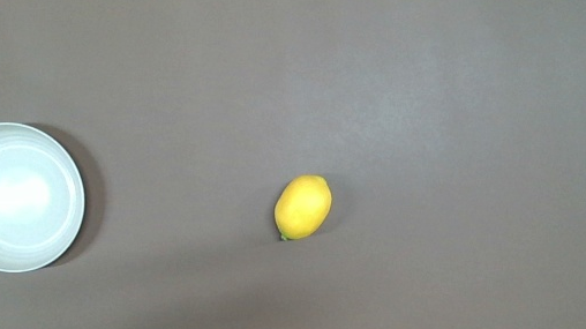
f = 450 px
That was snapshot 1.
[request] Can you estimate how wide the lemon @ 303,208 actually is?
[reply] Around 0.077 metres across.
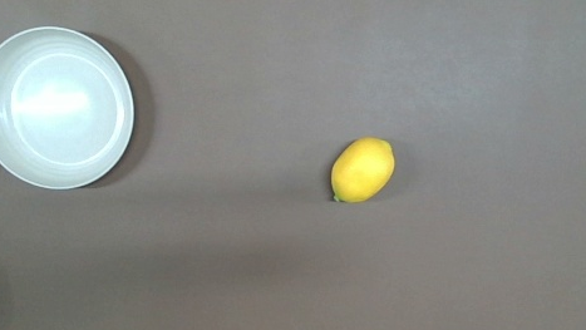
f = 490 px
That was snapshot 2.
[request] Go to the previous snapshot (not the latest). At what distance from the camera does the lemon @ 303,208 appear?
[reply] Looks like 0.542 metres.
